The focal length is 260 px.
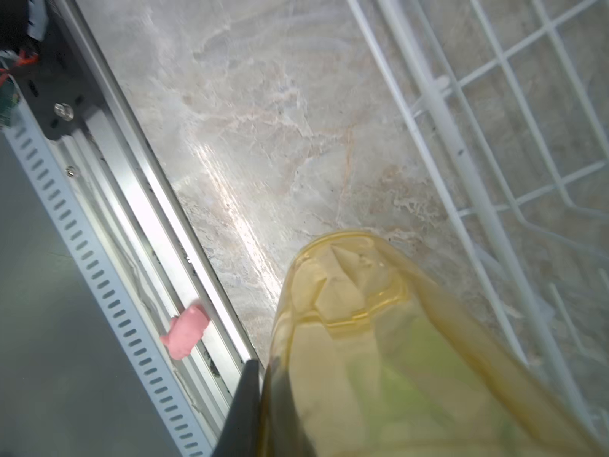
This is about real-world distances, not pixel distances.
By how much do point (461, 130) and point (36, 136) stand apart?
14.62 inches

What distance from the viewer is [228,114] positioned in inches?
8.03

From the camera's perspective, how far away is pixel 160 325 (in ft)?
0.779

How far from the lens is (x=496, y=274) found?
0.213m

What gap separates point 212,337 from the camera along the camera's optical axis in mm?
239

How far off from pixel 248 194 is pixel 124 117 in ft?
0.435

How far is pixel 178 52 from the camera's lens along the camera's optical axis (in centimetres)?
19.8

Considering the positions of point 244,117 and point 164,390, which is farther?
point 164,390

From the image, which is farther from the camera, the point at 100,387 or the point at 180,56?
the point at 100,387

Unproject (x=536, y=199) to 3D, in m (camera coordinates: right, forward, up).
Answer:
(0.156, 0.203, 0.018)

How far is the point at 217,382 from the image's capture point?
0.817 feet

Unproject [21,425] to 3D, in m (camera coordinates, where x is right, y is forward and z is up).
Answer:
(-0.363, 0.275, -0.238)

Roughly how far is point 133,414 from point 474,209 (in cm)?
37.6

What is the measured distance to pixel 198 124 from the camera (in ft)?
0.677

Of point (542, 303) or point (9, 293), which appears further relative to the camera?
point (9, 293)

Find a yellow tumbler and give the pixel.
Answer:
(374, 336)

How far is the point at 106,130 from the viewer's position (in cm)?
21.2

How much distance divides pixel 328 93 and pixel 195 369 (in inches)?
10.40
